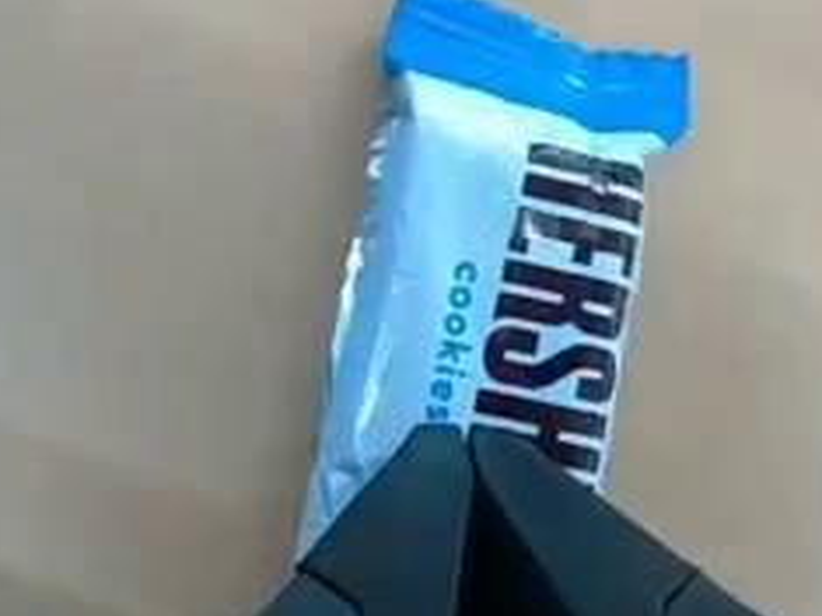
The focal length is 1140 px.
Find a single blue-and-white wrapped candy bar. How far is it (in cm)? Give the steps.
Pixel: (494, 250)
Opposite edges: (349, 260), (632, 310)
Size in the image = √((632 - 349)² + (310 - 260)²) = 287 px
True size ≈ 3.0 cm
Distance from the camera = focal length × true size / size in the image = 1140 × 3.0 / 287 = 11.9 cm
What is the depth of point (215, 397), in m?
0.119
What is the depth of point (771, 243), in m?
0.129
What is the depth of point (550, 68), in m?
0.119
